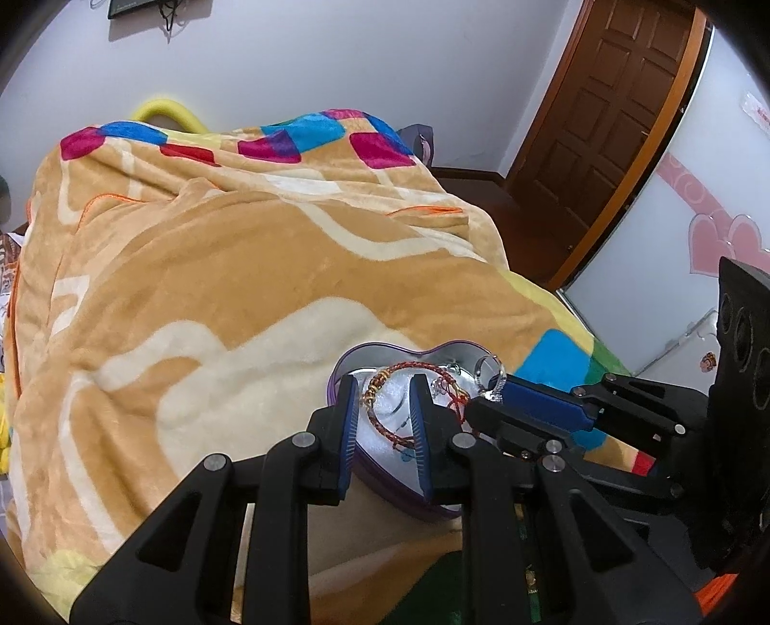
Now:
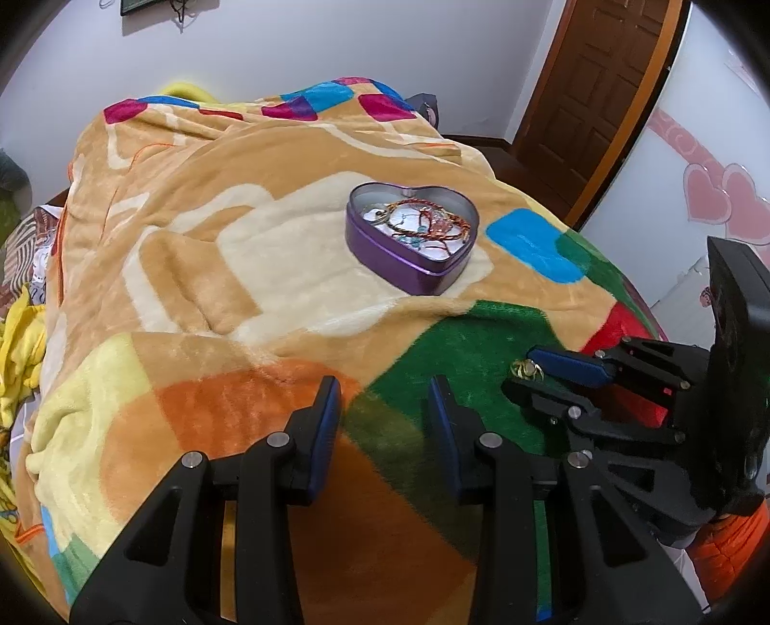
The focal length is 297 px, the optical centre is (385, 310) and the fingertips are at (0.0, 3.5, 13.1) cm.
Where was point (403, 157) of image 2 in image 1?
[404, 257]
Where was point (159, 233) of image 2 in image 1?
[87, 396]
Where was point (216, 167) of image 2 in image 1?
[148, 283]
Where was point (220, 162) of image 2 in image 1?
[153, 274]
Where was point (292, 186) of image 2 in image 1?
[251, 328]
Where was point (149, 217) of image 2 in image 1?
[78, 352]
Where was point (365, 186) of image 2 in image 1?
[358, 350]
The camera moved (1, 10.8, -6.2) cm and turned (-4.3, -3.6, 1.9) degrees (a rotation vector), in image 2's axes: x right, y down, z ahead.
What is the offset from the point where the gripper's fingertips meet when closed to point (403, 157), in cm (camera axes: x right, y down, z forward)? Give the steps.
Same point in image 1: (404, 257)
Lens distortion: too large to triangulate
Depth ~ 29.8 cm
Right of the camera ~ 1.9 cm
Down from the camera ~ -17.0 cm
From the fingertips = (right, down, depth) - fingertips = (1.9, -17.0, 29.8) - (0.0, 3.5, 13.1) = (1.9, -20.5, 16.7) cm
Would the fingertips close on that exact spot? no
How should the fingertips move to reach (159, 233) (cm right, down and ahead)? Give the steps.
Same point in image 1: (87, 396)
Lens distortion: too large to triangulate
Depth ~ 17.7 cm
Right of the camera ~ -17.8 cm
Down from the camera ~ -6.0 cm
From the fingertips = (right, down, depth) - fingertips = (-17.8, -6.0, 17.7) - (0.0, 3.5, 13.1) = (-17.8, -9.5, 4.6) cm
Would the fingertips close on that exact spot? no
